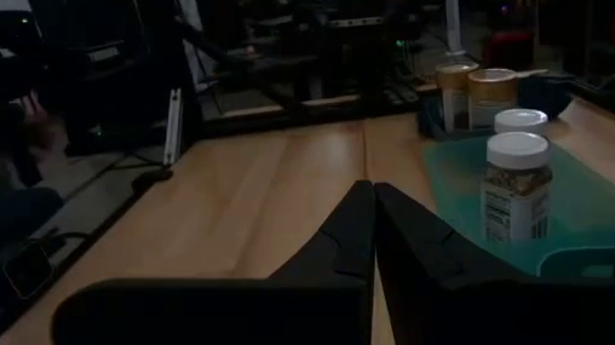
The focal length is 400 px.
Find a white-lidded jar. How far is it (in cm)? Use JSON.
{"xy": [513, 120], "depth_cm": 35.2}
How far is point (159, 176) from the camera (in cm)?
62.3
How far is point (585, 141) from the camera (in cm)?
53.4
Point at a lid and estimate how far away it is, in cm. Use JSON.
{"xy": [519, 150], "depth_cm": 29.3}
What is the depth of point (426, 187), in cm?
47.9
